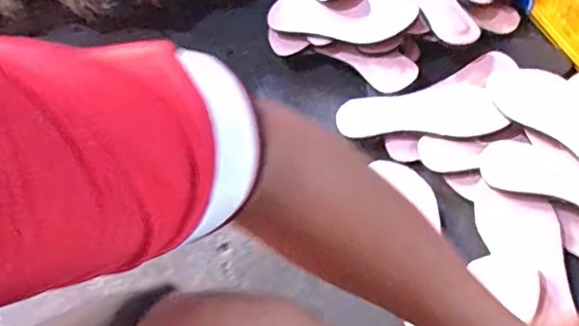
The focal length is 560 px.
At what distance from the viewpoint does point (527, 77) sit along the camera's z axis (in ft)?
2.484

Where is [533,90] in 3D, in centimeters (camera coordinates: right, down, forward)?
(33.7, -10.0, 73.5)

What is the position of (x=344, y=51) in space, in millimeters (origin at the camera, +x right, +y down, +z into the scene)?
(86, -172, 850)

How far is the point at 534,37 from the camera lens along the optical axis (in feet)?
2.766

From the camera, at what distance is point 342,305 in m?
0.642

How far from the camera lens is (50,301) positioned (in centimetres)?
38.3

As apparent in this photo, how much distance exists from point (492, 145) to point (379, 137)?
0.515ft

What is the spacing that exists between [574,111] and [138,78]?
2.020 ft

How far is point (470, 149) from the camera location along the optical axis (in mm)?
724

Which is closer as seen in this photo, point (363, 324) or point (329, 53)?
point (363, 324)

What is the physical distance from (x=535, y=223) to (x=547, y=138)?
0.116 meters

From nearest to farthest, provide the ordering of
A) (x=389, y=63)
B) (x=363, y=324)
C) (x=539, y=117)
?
1. (x=363, y=324)
2. (x=539, y=117)
3. (x=389, y=63)

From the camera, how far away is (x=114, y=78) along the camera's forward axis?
25.0 cm

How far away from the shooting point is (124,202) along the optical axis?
23.7 cm

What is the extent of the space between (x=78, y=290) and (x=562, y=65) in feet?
2.453

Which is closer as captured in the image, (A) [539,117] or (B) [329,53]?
(A) [539,117]

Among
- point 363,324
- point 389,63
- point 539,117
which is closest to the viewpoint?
point 363,324

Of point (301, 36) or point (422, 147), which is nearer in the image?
point (422, 147)

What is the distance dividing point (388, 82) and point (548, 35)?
0.274 metres

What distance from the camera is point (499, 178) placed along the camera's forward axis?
2.290 feet

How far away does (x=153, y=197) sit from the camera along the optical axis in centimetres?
24.9

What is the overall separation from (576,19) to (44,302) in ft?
2.459

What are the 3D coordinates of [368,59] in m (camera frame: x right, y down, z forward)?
(0.122, -0.159, 0.840)
